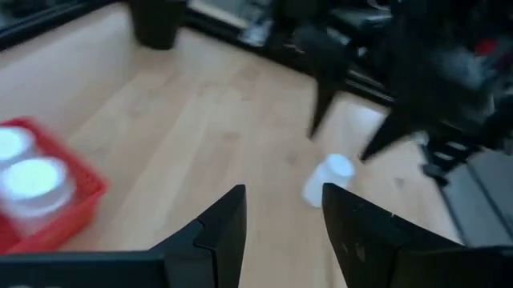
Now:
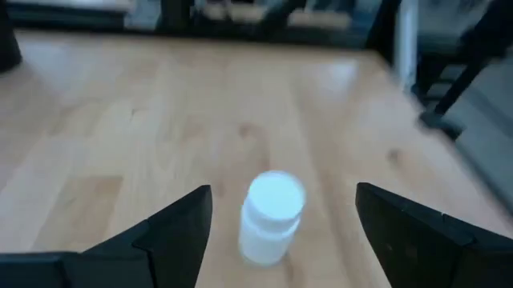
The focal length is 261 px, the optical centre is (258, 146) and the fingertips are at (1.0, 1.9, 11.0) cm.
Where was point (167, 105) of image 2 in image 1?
[262, 101]
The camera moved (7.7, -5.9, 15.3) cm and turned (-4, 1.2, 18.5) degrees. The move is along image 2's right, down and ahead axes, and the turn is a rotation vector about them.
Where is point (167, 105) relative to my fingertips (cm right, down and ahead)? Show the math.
In image 1: (262, 101)
Lens distortion: small
Corrected for the turn = (262, 101) rotated by (4, -1.2, -18.5) degrees = (239, 84)
Disparity in x = 239 - 167 = 72 px
Pixels from centre = 239 - 258 = -19 px
Depth = (focal length * move right - pixels from centre * move ahead) / disparity = (261 * 7.7 - (-19) * 15.3) / 72 = (2009.7 - (-290.7)) / 72 = 2300.4 / 72 = 32.0 cm
Right of the camera = (x - centre x) * depth / focal length = (167 - 258) * 32.0 / 261 = -11.2 cm
Down from the camera = (y - centre y) * depth / focal length = (105 - 146) * 32.0 / 261 = -5.0 cm
From the fingertips = (right, down, depth) - fingertips = (-11.2, -5.0, 32.0) - (1.0, 1.9, 11.0) = (-12.2, -6.9, 21.0) cm
Is that point where the fingertips would close? no
